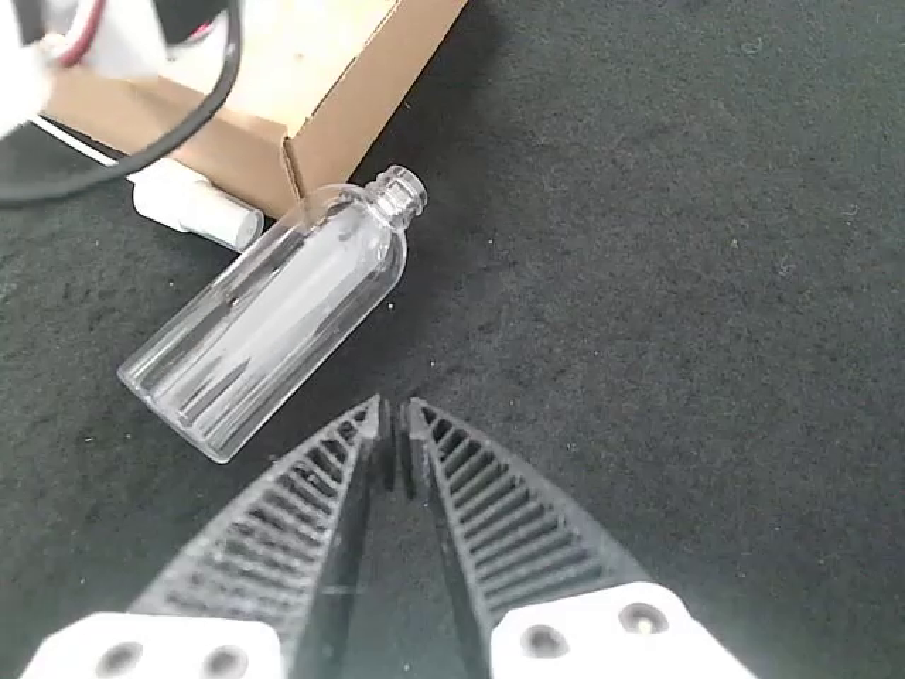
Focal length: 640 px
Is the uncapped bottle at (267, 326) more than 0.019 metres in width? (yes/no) Yes.
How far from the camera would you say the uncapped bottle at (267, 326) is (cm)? Roughly 17.8 centimetres.
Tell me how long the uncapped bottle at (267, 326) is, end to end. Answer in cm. Roughly 10.1 centimetres.
